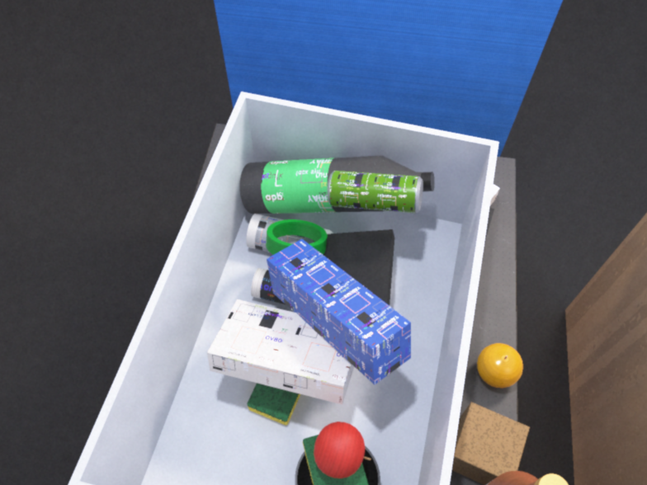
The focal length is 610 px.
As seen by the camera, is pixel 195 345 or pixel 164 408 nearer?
pixel 164 408

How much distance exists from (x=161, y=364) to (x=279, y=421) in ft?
0.642

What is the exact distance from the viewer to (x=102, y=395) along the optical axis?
5.138ft

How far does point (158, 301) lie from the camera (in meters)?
0.778

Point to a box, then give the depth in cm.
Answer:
[341,310], 76.7 cm

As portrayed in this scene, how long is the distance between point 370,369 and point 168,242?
1179mm

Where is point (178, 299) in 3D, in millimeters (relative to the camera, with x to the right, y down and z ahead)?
(-201, 79, 849)

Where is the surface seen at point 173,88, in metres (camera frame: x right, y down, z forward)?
(-0.516, -0.531, 2.108)

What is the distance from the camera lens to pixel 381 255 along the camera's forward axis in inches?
36.35

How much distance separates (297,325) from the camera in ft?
2.768

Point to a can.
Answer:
(375, 191)

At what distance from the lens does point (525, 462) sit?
1.487 metres

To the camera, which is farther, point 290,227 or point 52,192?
point 52,192

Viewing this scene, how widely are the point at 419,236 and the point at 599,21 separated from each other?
169.5cm

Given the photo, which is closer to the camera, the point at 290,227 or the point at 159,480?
the point at 159,480

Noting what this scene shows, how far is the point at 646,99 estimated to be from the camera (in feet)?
6.851

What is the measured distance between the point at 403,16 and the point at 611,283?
0.780 meters

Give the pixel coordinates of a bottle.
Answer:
(309, 183)

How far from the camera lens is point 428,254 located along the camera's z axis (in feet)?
3.468

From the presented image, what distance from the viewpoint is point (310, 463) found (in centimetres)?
80.4
